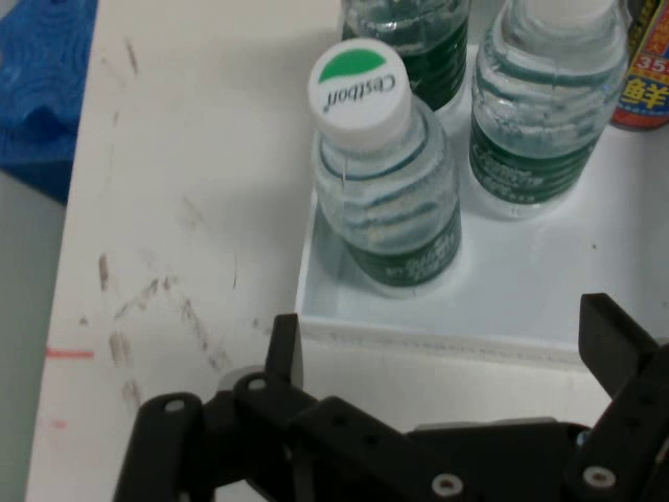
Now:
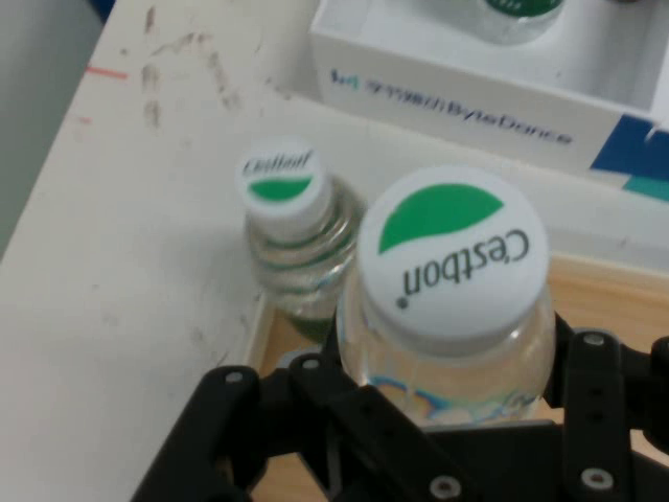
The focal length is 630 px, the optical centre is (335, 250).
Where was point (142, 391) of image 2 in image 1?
out of view
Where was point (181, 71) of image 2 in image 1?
[153, 333]
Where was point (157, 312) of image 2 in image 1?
out of view
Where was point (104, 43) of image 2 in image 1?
[58, 315]
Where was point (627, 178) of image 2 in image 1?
out of view
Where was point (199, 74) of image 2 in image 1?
[174, 332]
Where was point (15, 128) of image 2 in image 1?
out of view
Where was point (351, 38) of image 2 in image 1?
[348, 323]
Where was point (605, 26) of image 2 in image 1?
[637, 170]
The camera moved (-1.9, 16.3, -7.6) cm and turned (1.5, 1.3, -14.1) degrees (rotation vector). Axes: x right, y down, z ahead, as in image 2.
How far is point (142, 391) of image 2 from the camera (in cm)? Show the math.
Same point in image 1: out of view, so can't triangulate
Depth by eye ≈ 39.2 cm
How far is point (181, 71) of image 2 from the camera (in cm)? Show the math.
Same point in image 1: (153, 333)
Lens distortion: small
Corrected for the turn = (153, 333) rotated by (-1.5, -1.3, 14.1) degrees = (120, 301)
Parallax in y = 301 − 71 = 230 px
Pixels from centre = 301 − 250 = 51 px
Depth = (focal length × move down − pixels from centre × move ahead) / parallax = (630 × 16.3 − 51 × (-7.6)) / 230 = (10269 − (-387.6)) / 230 = 10656.6 / 230 = 46.3 cm
